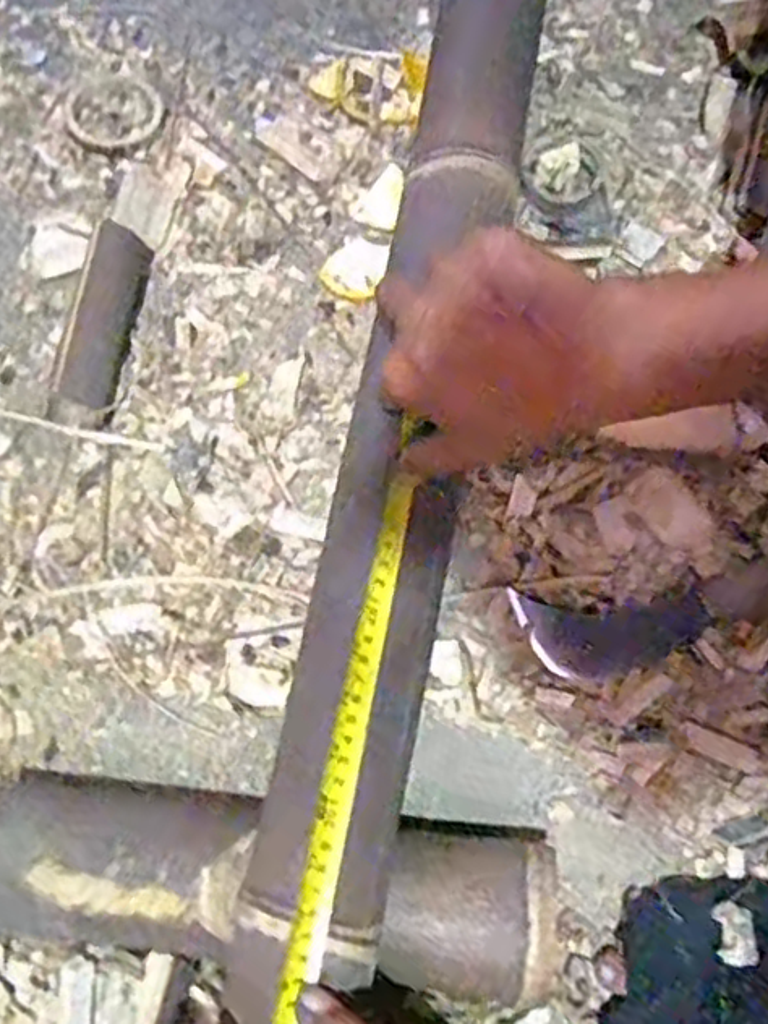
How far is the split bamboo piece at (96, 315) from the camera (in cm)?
63.7
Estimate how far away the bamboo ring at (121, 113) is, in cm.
71.8
